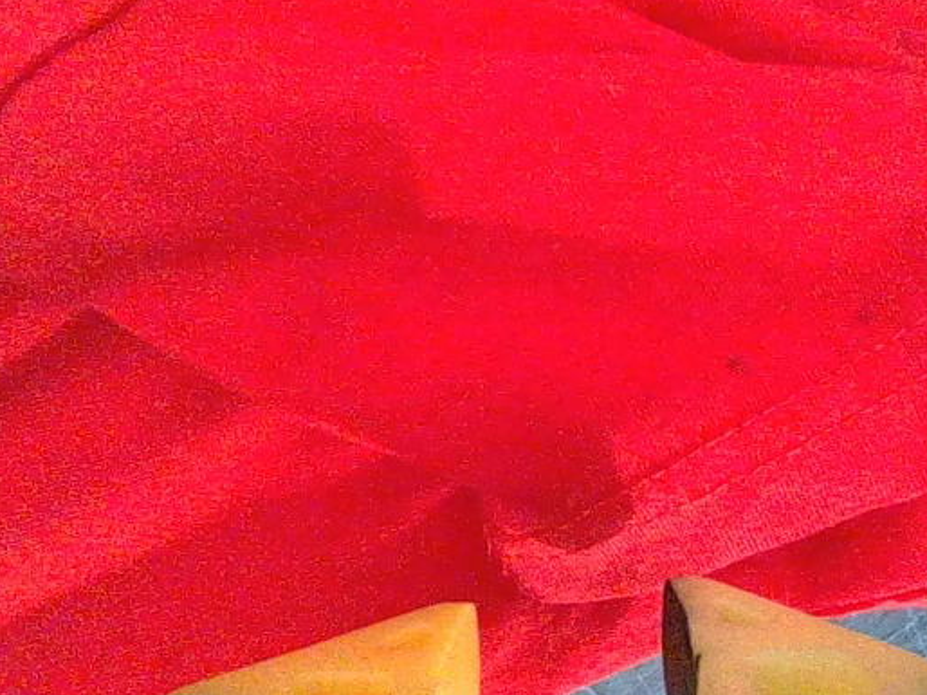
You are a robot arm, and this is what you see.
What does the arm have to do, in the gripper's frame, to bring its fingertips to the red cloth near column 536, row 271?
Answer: left by 0.5 cm, then up by 4.0 cm, then forward by 2.2 cm
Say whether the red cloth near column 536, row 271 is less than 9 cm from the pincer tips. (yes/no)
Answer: yes
